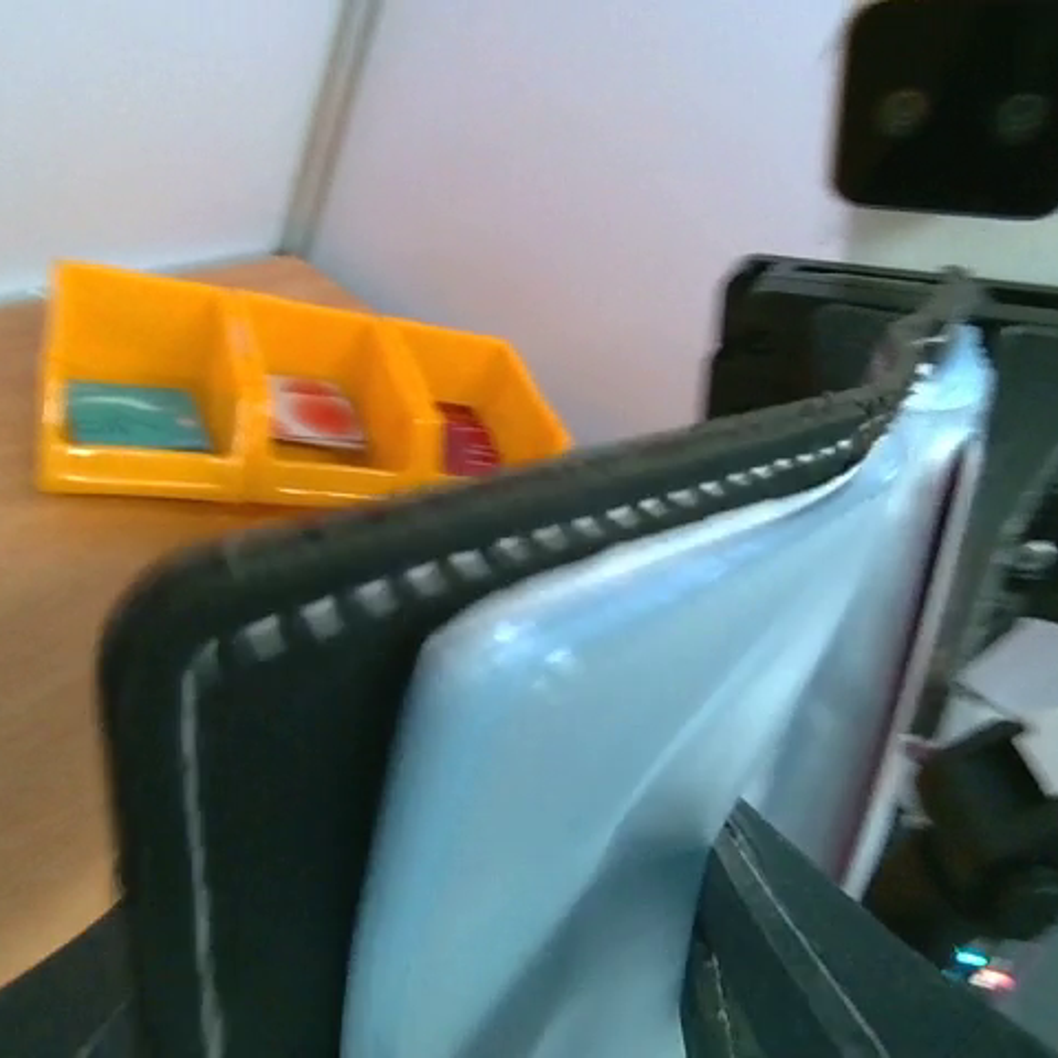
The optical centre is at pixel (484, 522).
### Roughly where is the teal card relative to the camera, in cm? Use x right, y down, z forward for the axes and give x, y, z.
-25.4, -7.4, 57.9

